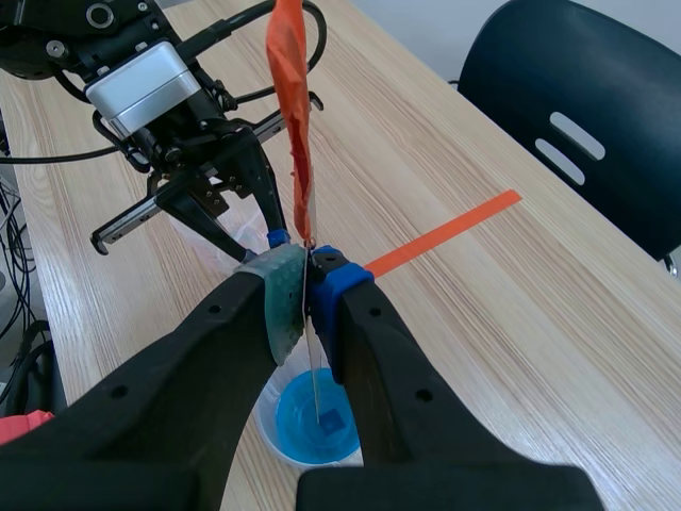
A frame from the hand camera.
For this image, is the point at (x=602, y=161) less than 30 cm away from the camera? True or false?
false
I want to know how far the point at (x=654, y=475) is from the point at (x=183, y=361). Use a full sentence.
From the point at (x=654, y=475) to the point at (x=183, y=361) it is 436 mm.
